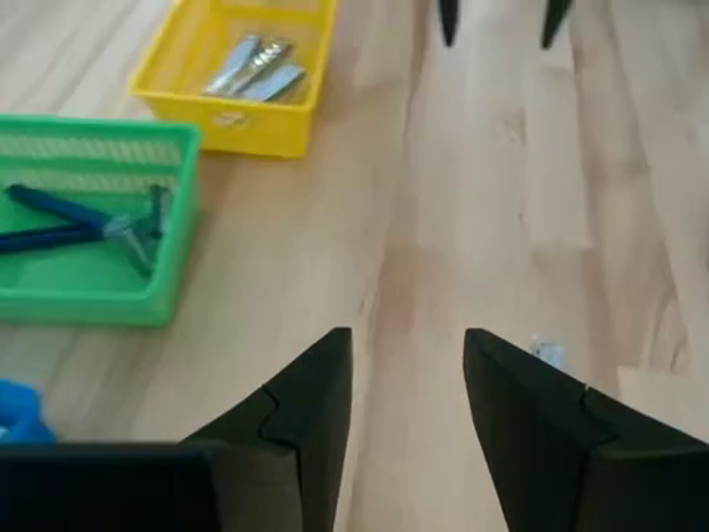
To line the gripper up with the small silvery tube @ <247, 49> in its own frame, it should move 107 millimetres left and 91 millimetres up.
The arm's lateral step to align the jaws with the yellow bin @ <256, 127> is 81 millimetres left.
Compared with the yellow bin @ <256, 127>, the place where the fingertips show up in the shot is lower.
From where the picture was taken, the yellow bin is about 302 millimetres away.
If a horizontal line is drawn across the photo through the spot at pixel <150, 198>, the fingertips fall below it.
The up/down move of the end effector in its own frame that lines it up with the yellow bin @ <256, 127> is 37 millimetres up.
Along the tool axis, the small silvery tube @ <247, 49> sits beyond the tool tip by 318 millimetres.
